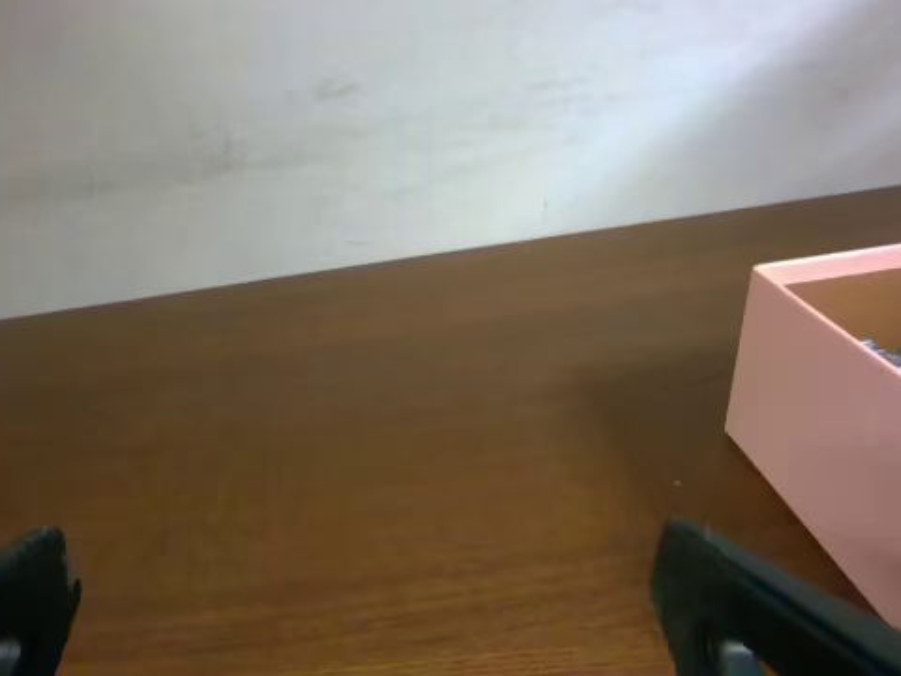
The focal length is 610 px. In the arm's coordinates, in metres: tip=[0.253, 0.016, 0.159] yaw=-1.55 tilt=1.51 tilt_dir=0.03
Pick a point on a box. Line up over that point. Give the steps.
Box: at (849, 434)
Where the gripper would land: below the picture
Gap right in the picture ≈ 0.174 m
Gap up in the picture ≈ 0.122 m
Picture right, in the arm's axes = (cos(yaw), sin(yaw)) = (cos(-1.55), sin(-1.55)) = (0.021, -1.000)
Picture up, in the arm's axes = (-sin(yaw), cos(yaw)) = (1.000, 0.021)
Move = gap right × picture right + gap up × picture up = 0.174 × (0.021, -1.000) + 0.122 × (1.000, 0.021) = (0.126, -0.171) m
Target = tip + move = (0.253, 0.016) + (0.126, -0.171) = (0.379, -0.155) m
Distance to move = √(0.126² + (-0.171)²) = 0.212 m
Lined up to begin with (within 0.02 m)? 0.212 ≥ 0.02, so no
